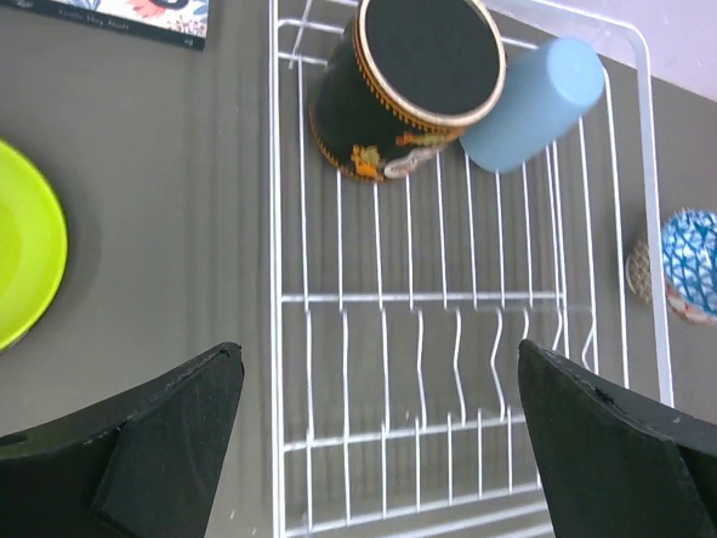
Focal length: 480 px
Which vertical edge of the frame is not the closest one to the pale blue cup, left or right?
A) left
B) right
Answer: A
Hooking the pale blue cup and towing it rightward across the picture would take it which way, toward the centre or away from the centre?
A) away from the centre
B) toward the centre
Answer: A
